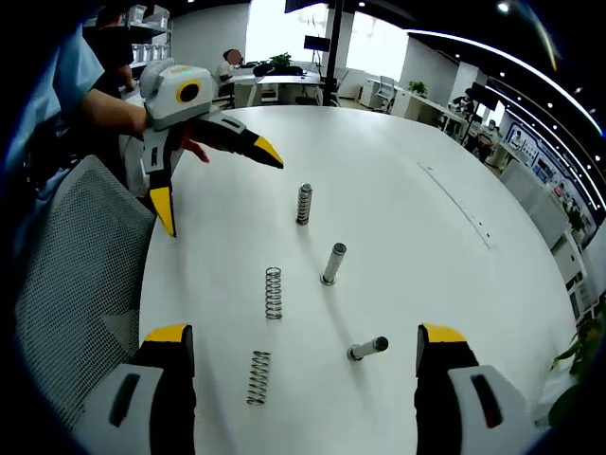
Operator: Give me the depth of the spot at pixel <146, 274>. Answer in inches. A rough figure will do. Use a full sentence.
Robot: The spot at pixel <146, 274> is at a depth of 7 in.
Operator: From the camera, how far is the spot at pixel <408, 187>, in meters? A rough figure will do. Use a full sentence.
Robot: Relative to the camera, the spot at pixel <408, 187> sits at a depth of 0.35 m.
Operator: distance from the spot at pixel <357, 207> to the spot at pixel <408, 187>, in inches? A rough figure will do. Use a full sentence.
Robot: A string stretched from the spot at pixel <357, 207> to the spot at pixel <408, 187> would measure 6 in.
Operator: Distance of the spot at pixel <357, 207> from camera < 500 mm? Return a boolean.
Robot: True
